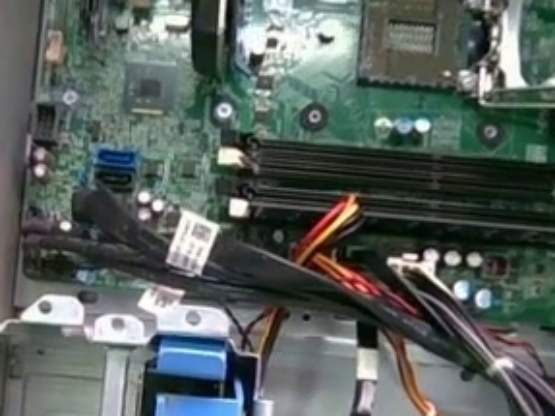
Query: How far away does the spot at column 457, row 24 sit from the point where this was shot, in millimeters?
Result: 353
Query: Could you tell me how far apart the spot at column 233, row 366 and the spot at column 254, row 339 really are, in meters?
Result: 0.083
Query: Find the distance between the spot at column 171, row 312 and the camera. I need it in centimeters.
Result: 18.4
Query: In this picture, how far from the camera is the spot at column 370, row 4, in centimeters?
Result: 35.1
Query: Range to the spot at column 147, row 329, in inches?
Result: 7.2
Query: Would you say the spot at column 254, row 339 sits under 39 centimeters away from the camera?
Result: Yes.
